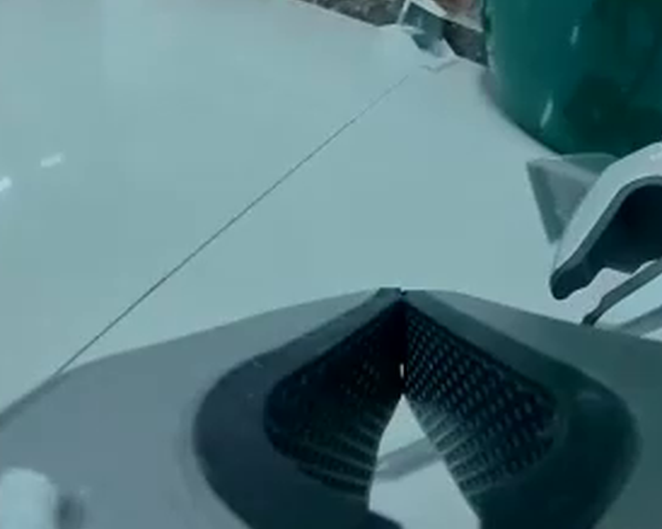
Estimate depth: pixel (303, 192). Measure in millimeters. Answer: I'd say 494 millimetres.
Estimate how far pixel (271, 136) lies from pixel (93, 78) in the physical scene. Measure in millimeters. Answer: Roughly 380 millimetres in a straight line.
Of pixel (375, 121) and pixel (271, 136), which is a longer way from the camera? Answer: It would be pixel (375, 121).
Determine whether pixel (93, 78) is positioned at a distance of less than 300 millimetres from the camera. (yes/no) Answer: no
